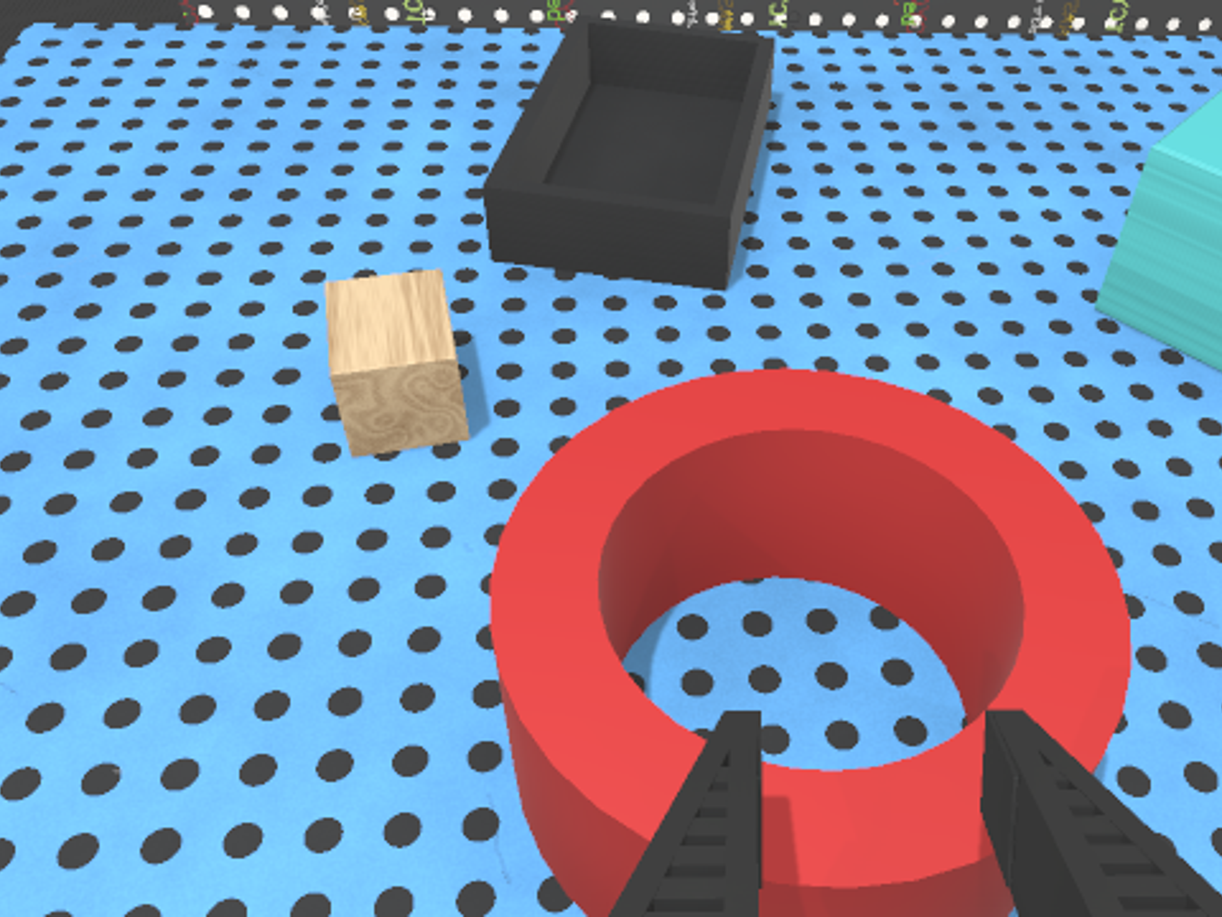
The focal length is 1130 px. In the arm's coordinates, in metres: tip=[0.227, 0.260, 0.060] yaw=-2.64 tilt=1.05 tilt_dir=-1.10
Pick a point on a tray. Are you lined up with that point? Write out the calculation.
Tray: pixel (640, 143)
Spot straight below the gripper: (845, 856)
Gap right in the picture ~ -0.049 m
Gap up in the picture ~ 0.273 m
Picture right, in the arm's axes = (cos(yaw), sin(yaw)) = (cos(-2.64), sin(-2.64)) = (-0.877, -0.481)
Picture up, in the arm's axes = (-sin(yaw), cos(yaw)) = (0.481, -0.877)
Move = gap right * picture right + gap up * picture up = -0.049 * (-0.877, -0.481) + 0.273 * (0.481, -0.877) = (0.174, -0.216) m
Target = tip + move = (0.227, 0.260) + (0.174, -0.216) = (0.401, 0.044) m
Distance to move = sqrt(0.174**2 + (-0.216)**2) = 0.277 m
Lined up (within 0.02 m)? 0.277 >= 0.02, so no
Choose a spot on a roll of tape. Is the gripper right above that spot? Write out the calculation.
Roll of tape: pixel (818, 515)
Spot straight below the gripper: (845, 856)
Gap right in the picture ~ 0.003 m
Gap up in the picture ~ 0.089 m
Picture right, in the arm's axes = (cos(yaw), sin(yaw)) = (cos(-2.64), sin(-2.64)) = (-0.877, -0.481)
Picture up, in the arm's axes = (-sin(yaw), cos(yaw)) = (0.481, -0.877)
Move = gap right * picture right + gap up * picture up = 0.003 * (-0.877, -0.481) + 0.089 * (0.481, -0.877) = (0.040, -0.079) m
Target = tip + move = (0.227, 0.260) + (0.040, -0.079) = (0.267, 0.181) m
Distance to move = sqrt(0.040**2 + (-0.079)**2) = 0.089 m
Lined up (within 0.02 m)? 0.089 >= 0.02, so no
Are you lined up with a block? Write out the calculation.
Block: pixel (393, 362)
Spot straight below the gripper: (845, 856)
Gap right in the picture ~ -0.096 m
Gap up in the picture ~ 0.126 m
Picture right, in the arm's axes = (cos(yaw), sin(yaw)) = (cos(-2.64), sin(-2.64)) = (-0.877, -0.481)
Picture up, in the arm's axes = (-sin(yaw), cos(yaw)) = (0.481, -0.877)
Move = gap right * picture right + gap up * picture up = -0.096 * (-0.877, -0.481) + 0.126 * (0.481, -0.877) = (0.145, -0.064) m
Target = tip + move = (0.227, 0.260) + (0.145, -0.064) = (0.372, 0.196) m
Distance to move = sqrt(0.145**2 + (-0.064)**2) = 0.158 m
Lined up (within 0.02 m)? 0.158 >= 0.02, so no
